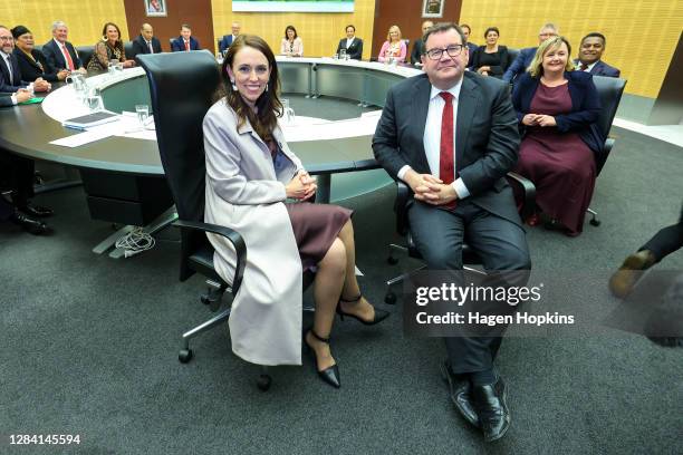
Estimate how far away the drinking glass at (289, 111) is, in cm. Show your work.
Edge pixels: (286, 99), (290, 124)
Real size ~ 16.1 cm
Size in the image = sqrt((290 - 286)**2 + (124 - 99)**2) = 25 px
Focal length ~ 400 px
Distance from the camera = focal length * real size / size in the image = 400 * 16.1 / 25 = 257.6 cm
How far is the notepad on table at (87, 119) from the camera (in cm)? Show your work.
Edge pixels: (65, 126), (116, 113)
Real size ~ 29.6 cm
Size in the image = sqrt((116 - 65)**2 + (126 - 113)**2) = 53 px
Distance from the camera = focal length * real size / size in the image = 400 * 29.6 / 53 = 223.4 cm
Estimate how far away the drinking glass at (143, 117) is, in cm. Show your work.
Edge pixels: (141, 104), (144, 127)
Real size ~ 13.0 cm
Size in the image = sqrt((144 - 141)**2 + (127 - 104)**2) = 23 px
Distance from the camera = focal length * real size / size in the image = 400 * 13.0 / 23 = 226.1 cm
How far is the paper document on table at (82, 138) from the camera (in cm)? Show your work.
Edge pixels: (49, 142), (115, 134)
Real size ~ 32.7 cm
Size in the image = sqrt((115 - 49)**2 + (142 - 134)**2) = 66 px
Distance from the camera = focal length * real size / size in the image = 400 * 32.7 / 66 = 198.2 cm
